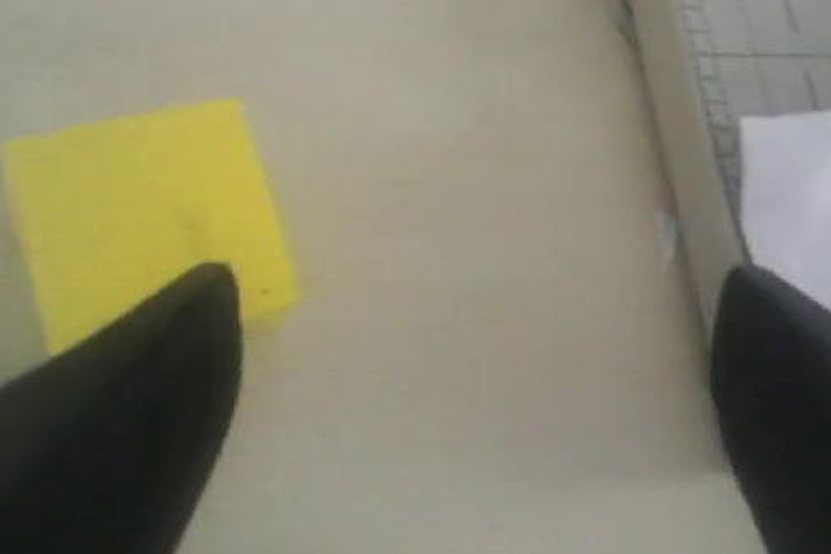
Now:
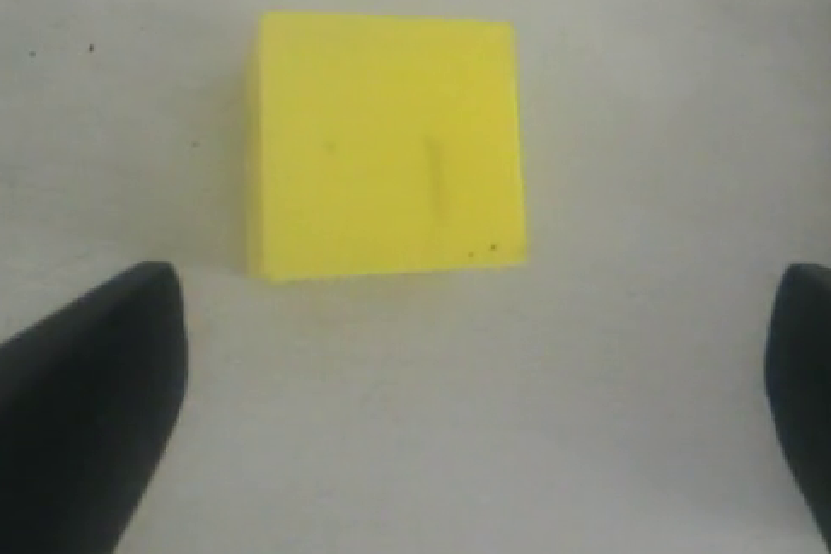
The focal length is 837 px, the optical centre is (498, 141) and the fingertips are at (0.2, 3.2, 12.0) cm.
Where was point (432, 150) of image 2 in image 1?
[188, 221]
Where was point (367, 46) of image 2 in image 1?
[107, 148]
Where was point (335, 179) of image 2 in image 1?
[100, 268]
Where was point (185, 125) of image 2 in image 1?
out of view
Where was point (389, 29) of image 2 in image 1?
[125, 128]
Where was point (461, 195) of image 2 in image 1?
[224, 253]
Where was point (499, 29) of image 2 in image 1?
[229, 102]
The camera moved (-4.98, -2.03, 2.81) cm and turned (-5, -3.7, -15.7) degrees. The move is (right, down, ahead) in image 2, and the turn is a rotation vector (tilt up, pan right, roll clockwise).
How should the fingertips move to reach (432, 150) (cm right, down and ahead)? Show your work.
In image 1: (188, 221)
Lens distortion: small
Without the rotation = (188, 221) rotated by (5, 3.7, 15.7) degrees = (248, 70)
Disparity in x = 248 − 432 = -184 px
Pixels from centre = 248 − 498 = -250 px
Depth = (focal length × move right − pixels from centre × move ahead) ÷ disparity = (837 × (-4.98) − (-250) × 2.81) ÷ (-184) = (-4168.26 − (-702.5)) ÷ (-184) = -3465.76 ÷ (-184) = 18.8 cm
Right of the camera = (x − centre x) × depth ÷ focal length = (432 − 498) × 18.8 ÷ 837 = -1.5 cm
Down from the camera = (y − centre y) × depth ÷ focal length = (150 − 141) × 18.8 ÷ 837 = 0.2 cm
Offset = (right, down, depth) − fingertips = (-1.5, 0.2, 18.8) − (0.2, 3.2, 12.0) = (-1.7, -3.0, 6.8) cm
Would closing now pinch that exact spot? no
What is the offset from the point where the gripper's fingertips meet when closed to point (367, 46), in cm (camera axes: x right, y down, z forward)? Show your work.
In image 1: (107, 148)
Lens distortion: small
Without the rotation = (107, 148) rotated by (5, 3.7, 15.7) degrees = (190, -21)
Disparity in x = 190 − 367 = -177 px
Pixels from centre = 190 − 498 = -308 px
Depth = (focal length × move right − pixels from centre × move ahead) ÷ disparity = (837 × (-4.98) − (-308) × 2.81) ÷ (-177) = (-4168.26 − (-865.48)) ÷ (-177) = -3302.78 ÷ (-177) = 18.7 cm
Right of the camera = (x − centre x) × depth ÷ focal length = (367 − 498) × 18.7 ÷ 837 = -2.9 cm
Down from the camera = (y − centre y) × depth ÷ focal length = (46 − 141) × 18.7 ÷ 837 = -2.1 cm
Offset = (right, down, depth) − fingertips = (-2.9, -2.1, 18.7) − (0.2, 3.2, 12.0) = (-3.1, -5.3, 6.7) cm
Would closing now pinch that exact spot? no
